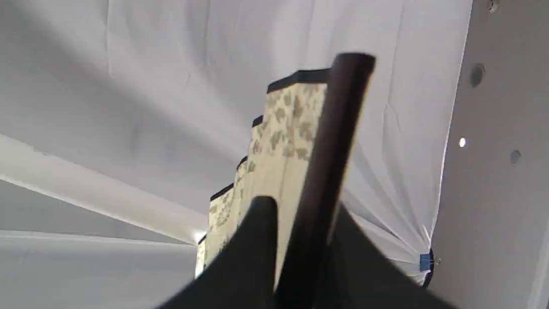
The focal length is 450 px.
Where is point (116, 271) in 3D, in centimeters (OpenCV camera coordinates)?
(-41.6, 30.7, 124.0)

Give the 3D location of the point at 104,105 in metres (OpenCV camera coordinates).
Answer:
(-0.432, -0.125, 1.163)

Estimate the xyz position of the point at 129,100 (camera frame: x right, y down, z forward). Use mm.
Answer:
(-377, -141, 1182)

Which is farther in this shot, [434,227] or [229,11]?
[434,227]

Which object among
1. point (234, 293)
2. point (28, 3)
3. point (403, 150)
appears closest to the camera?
point (234, 293)

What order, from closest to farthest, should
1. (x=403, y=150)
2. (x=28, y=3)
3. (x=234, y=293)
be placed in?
1. (x=234, y=293)
2. (x=28, y=3)
3. (x=403, y=150)

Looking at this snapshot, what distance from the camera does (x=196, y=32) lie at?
121.2 centimetres

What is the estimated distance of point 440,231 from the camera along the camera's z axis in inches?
62.66

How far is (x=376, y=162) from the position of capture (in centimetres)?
142.7

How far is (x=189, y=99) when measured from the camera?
1.225m

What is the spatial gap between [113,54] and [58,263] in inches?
21.62

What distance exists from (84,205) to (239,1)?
97.3 cm

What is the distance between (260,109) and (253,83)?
0.255ft

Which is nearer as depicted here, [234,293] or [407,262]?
[234,293]

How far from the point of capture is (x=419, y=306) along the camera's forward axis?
0.068m

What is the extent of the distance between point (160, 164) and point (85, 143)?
0.620ft

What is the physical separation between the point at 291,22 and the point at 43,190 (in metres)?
1.005

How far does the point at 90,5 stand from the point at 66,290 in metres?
0.730

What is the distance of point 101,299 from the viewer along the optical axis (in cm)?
123.8

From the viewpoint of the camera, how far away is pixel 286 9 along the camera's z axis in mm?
1255

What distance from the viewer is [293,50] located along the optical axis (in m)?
1.272

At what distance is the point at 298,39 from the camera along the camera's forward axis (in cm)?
127.2

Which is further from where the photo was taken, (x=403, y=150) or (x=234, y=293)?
(x=403, y=150)
